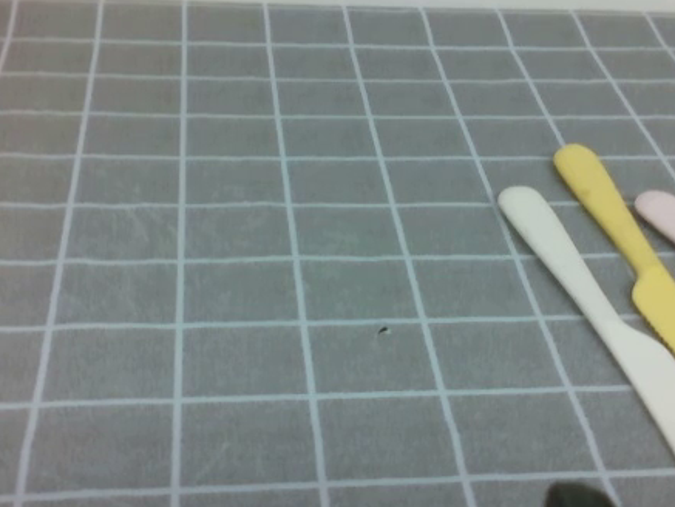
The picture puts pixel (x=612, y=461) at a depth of 0.321 m.
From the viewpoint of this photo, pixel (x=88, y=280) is 0.368 m away.
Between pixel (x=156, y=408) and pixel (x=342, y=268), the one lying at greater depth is pixel (x=342, y=268).
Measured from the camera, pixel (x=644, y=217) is 0.428 m away.
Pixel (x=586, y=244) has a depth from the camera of 0.411 m.
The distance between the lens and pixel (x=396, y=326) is 0.363 m.
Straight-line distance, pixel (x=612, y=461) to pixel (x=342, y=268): 0.131 m.
